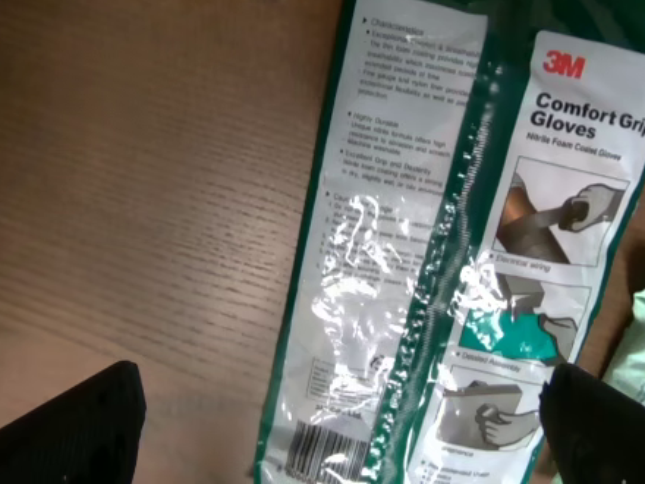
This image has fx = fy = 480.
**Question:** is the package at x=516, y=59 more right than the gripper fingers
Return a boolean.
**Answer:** true

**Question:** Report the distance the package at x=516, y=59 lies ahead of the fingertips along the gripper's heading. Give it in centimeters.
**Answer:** 11.6

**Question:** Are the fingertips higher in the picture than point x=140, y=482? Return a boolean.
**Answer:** true

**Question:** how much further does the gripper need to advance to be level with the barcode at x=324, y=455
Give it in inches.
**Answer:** 3.3

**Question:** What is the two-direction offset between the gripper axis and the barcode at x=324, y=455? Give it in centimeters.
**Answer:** left: 0.7 / down: 13.0

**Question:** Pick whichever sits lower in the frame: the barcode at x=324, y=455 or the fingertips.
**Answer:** the barcode at x=324, y=455

